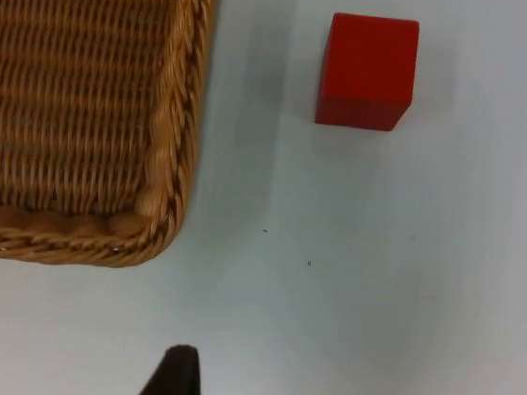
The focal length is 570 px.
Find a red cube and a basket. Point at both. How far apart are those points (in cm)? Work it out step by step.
Red cube: at (366, 72), depth ≈ 32.8 cm
Basket: at (170, 158), depth ≈ 31.3 cm
Offset in the image plane ≈ 12.1 cm
Depth offset = 32.8 - 31.3 = 1.5 cm
Distance = √(offset in the image plane² + depth offset²) = √(12.1² + 1.5²) = 12.2 cm
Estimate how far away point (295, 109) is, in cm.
37.8
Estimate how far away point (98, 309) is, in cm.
36.0
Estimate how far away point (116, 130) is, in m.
0.38
